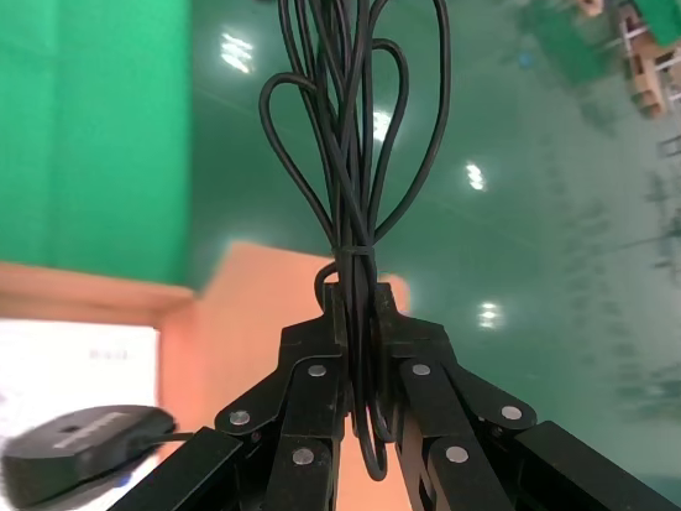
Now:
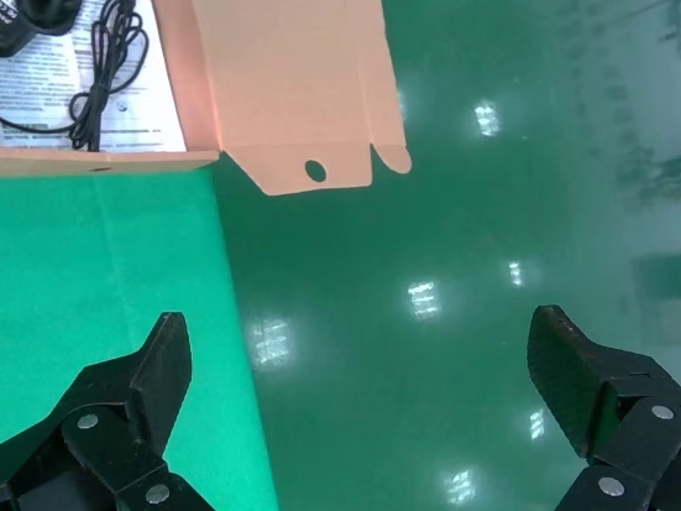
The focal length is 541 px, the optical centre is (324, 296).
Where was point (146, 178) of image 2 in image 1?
out of view
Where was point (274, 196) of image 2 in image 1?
out of view
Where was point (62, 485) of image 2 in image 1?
on the gripper
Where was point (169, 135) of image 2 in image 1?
out of view
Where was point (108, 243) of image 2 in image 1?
out of view
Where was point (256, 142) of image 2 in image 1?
out of view
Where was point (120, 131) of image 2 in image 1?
out of view
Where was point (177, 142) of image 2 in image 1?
out of view
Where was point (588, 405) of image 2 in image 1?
on the gripper
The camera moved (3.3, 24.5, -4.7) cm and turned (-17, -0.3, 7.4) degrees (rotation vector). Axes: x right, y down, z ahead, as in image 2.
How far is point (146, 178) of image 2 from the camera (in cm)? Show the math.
Match in image 1: out of view, so can't triangulate
Estimated depth ≈ 43.1 cm
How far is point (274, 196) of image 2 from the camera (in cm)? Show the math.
Match in image 1: out of view, so can't triangulate
Estimated depth ≈ 47.7 cm
